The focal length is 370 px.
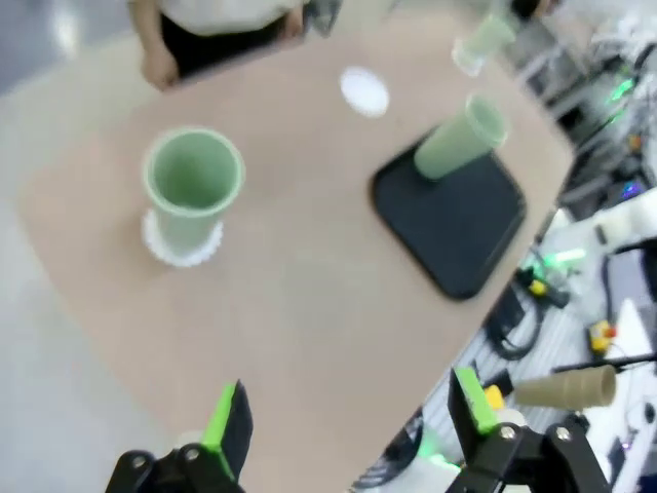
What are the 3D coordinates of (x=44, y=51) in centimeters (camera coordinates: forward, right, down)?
(125.1, -138.8, -98.4)

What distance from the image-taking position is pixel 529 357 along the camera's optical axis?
0.81 metres

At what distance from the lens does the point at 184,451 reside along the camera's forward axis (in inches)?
3.66

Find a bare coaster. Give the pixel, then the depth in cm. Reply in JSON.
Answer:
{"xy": [364, 91], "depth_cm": 64.3}

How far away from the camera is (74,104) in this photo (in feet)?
4.19

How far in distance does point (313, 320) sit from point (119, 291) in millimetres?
251

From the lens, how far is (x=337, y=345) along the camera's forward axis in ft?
1.61

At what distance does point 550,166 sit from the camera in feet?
2.76

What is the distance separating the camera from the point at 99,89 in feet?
4.39

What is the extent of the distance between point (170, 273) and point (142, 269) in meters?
0.04

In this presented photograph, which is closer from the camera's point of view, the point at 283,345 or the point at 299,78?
the point at 283,345

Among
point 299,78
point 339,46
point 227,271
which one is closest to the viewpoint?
point 227,271

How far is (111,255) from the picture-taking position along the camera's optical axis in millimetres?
408

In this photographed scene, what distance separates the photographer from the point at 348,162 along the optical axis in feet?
1.91

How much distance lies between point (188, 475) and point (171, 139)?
303 millimetres

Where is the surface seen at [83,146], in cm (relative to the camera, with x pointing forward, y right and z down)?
(42.3, -33.5, -14.6)

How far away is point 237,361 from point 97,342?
0.17 meters

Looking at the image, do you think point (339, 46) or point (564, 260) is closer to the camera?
point (339, 46)
